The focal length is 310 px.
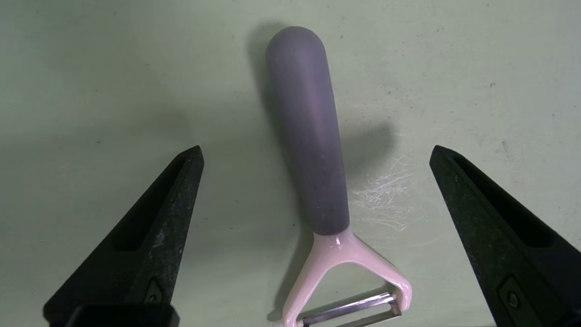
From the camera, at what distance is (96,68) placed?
121 millimetres

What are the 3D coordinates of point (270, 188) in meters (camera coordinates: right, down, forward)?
(-0.009, 0.012, 0.143)

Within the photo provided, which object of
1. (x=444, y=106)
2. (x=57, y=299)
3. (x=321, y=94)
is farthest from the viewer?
(x=444, y=106)

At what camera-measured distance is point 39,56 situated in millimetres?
117

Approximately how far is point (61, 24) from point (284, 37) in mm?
87

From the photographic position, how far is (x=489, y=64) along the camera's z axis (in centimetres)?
14.6

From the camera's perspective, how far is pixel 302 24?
0.426 ft

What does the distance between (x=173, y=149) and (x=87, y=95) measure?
0.040 metres

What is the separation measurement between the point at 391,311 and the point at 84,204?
16.0 cm

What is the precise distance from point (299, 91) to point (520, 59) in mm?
118

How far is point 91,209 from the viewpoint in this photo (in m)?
0.132

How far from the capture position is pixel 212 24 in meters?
0.125

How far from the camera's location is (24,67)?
4.62 inches

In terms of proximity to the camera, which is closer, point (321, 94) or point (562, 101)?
point (321, 94)

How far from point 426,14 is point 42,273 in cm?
20.8

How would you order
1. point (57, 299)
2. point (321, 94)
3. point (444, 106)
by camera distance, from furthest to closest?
point (444, 106) → point (321, 94) → point (57, 299)

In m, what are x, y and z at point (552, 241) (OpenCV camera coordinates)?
(0.064, 0.019, 0.074)

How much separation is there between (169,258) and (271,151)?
6.8 centimetres

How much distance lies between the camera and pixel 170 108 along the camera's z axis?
0.423ft

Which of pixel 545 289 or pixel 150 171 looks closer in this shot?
pixel 545 289

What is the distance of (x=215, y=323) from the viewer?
15.2 cm

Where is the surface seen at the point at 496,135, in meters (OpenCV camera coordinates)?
(0.105, -0.014, 0.154)

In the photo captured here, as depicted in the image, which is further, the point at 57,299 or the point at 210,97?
the point at 210,97
